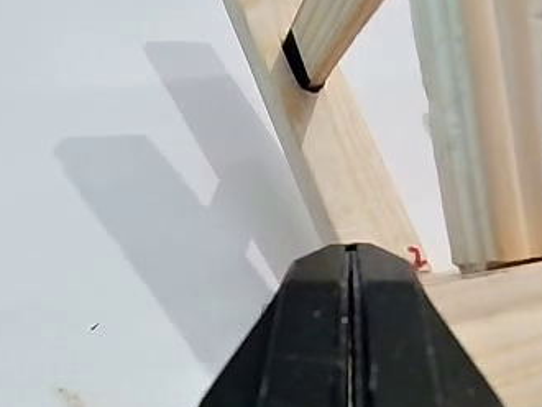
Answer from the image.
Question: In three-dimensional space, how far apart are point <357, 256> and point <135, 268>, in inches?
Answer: 6.9 inches

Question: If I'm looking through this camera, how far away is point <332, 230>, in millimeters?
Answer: 162 millimeters

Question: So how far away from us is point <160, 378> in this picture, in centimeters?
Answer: 20.8 centimeters

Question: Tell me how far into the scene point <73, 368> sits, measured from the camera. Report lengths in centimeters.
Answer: 20.8 centimeters

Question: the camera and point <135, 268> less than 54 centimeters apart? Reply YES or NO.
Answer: YES

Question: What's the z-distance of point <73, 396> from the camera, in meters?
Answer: 0.201 meters

